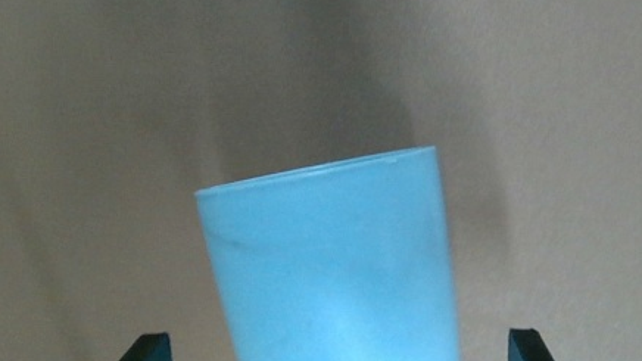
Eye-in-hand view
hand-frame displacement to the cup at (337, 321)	left: 0.001 metres, up: 0.007 metres, back: 0.003 metres
